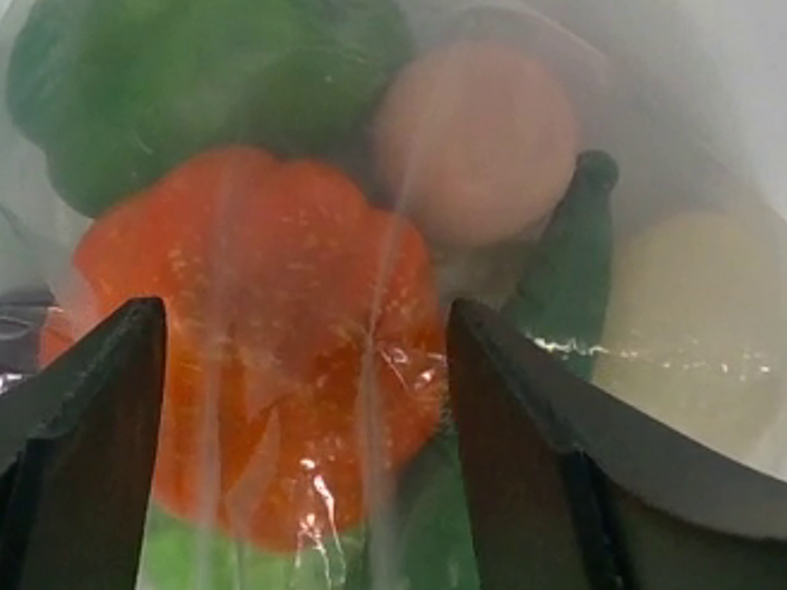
1. Is the green pepper at x=205, y=17 less than 0.05 meters away from the gripper tips or not?
No.
2. Am I, at my fingertips, closer than 0.03 meters to the bag at x=243, y=109?
No.
